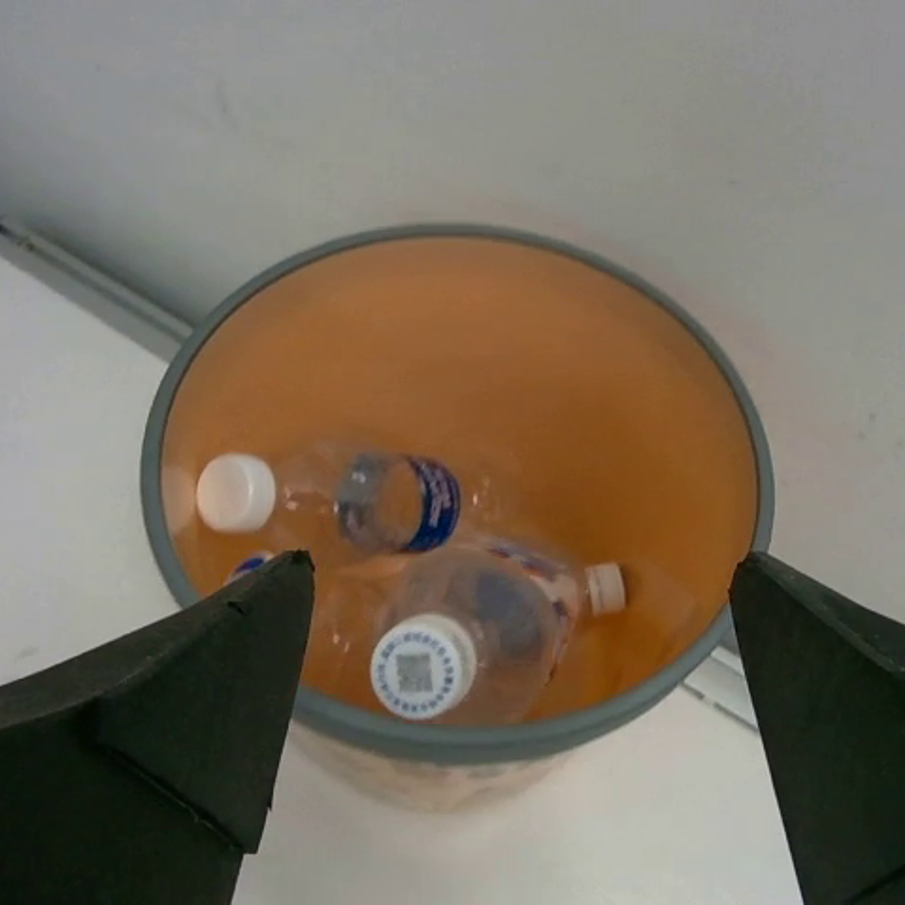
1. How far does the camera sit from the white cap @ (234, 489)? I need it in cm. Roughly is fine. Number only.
29
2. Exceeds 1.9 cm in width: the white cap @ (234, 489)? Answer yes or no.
yes
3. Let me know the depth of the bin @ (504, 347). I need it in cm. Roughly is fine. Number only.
39
